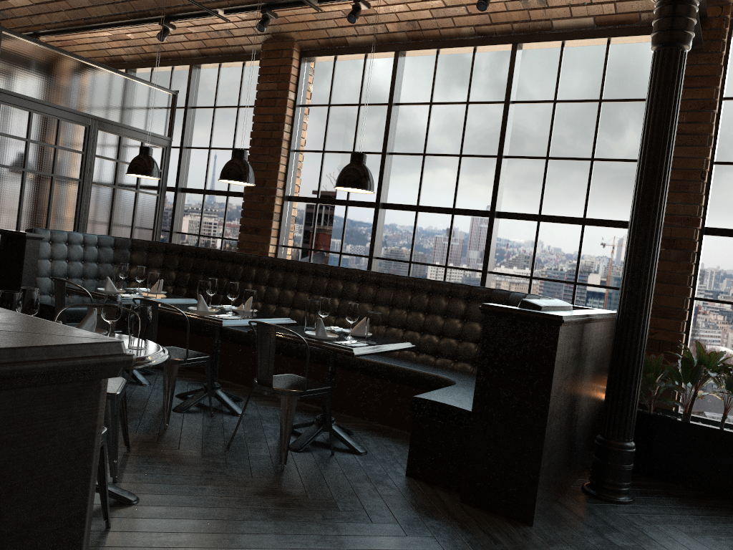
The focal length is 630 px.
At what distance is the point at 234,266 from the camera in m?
6.74

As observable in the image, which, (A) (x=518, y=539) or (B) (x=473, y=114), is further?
(B) (x=473, y=114)

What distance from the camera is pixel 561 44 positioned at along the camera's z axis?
18.5 ft

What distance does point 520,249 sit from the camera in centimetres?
575

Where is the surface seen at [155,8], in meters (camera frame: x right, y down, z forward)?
(-2.13, -2.68, 6.40)

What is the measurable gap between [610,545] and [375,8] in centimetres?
493

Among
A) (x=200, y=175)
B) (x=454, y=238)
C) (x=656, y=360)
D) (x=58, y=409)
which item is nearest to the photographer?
(x=58, y=409)

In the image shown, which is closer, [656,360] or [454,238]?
[656,360]

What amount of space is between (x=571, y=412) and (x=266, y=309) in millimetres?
3392

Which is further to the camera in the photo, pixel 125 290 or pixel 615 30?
pixel 125 290

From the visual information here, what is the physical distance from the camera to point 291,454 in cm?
413

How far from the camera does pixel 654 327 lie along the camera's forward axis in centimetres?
498

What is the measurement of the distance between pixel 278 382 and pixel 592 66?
3.81 m

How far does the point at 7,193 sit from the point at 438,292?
4.37 m

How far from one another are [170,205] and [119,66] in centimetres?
218

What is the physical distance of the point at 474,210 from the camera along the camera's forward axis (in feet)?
19.6

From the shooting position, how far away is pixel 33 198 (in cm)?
654

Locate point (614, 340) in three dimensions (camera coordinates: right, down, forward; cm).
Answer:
(160, 42, 410)

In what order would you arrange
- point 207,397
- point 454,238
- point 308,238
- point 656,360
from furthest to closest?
point 308,238
point 454,238
point 207,397
point 656,360

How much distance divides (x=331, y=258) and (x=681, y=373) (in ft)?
11.7

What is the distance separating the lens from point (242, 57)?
294 inches

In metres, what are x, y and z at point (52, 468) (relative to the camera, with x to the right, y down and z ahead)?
(-0.46, 0.28, 0.93)

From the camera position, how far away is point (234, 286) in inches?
194
